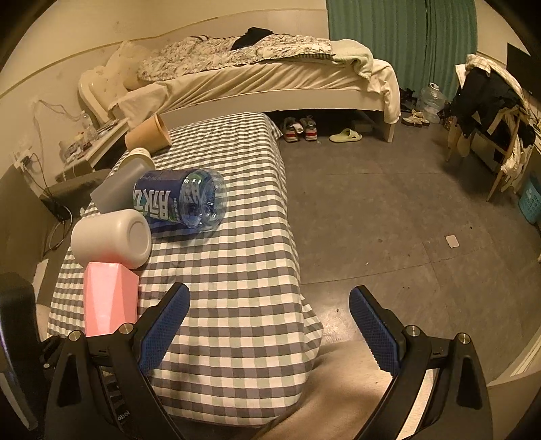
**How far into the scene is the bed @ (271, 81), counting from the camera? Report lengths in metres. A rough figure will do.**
About 1.01m.

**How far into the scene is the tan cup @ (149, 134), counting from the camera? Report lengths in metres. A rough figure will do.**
About 0.35m.

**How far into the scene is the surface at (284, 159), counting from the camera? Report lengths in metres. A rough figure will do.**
About 1.22m.

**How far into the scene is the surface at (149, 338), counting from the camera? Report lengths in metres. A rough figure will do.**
About 0.06m.

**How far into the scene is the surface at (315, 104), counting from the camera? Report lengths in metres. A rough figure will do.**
About 1.10m.

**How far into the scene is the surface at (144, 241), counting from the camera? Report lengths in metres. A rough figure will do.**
About 0.21m.

